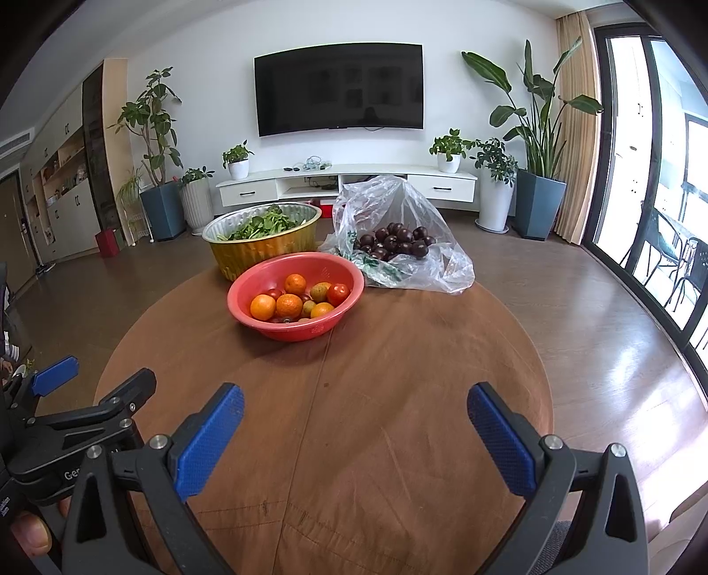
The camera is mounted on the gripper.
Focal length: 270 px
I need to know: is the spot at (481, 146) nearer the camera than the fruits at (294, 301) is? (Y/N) N
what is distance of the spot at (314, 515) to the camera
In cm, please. 18.0cm
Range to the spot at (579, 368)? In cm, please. 83.9cm
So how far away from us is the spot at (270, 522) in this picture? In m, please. 0.172m
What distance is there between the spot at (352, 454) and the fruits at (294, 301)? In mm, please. 229mm
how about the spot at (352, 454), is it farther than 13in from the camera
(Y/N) N
